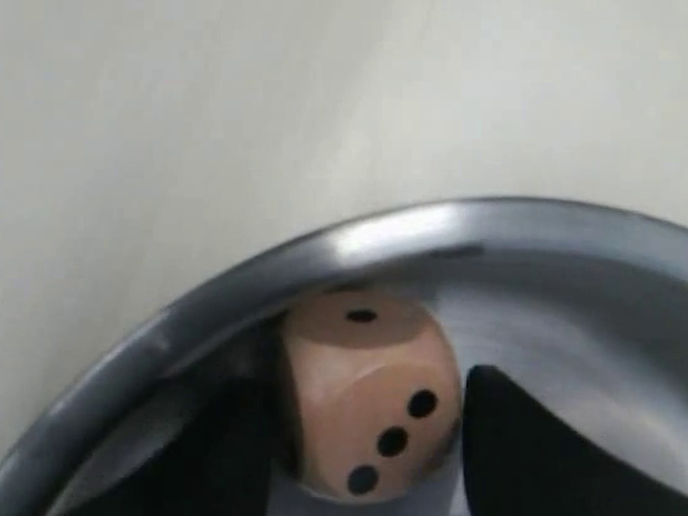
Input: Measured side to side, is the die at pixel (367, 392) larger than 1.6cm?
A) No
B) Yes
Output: B
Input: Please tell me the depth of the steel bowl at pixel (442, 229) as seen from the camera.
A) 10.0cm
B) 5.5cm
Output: A
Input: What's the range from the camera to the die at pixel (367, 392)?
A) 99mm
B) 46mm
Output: A
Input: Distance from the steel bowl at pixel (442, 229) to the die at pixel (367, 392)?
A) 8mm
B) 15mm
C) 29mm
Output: C
